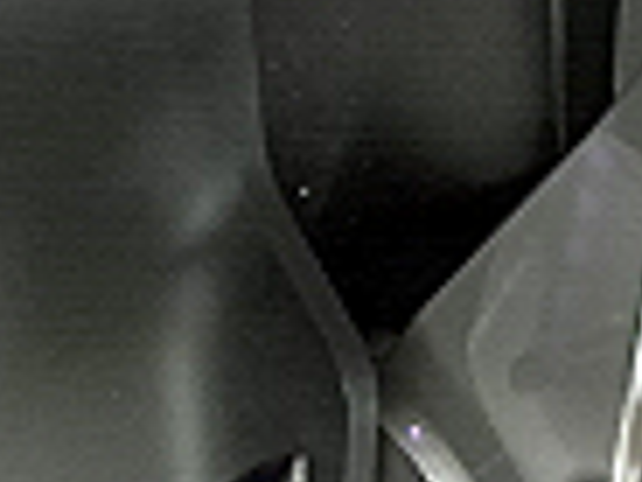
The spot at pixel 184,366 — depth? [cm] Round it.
18 cm
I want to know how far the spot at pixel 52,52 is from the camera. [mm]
150 mm
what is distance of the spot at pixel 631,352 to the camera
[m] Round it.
0.14 m
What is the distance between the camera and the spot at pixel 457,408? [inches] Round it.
7 in
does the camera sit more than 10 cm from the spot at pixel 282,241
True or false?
true
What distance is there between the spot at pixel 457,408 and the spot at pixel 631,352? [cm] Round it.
5 cm
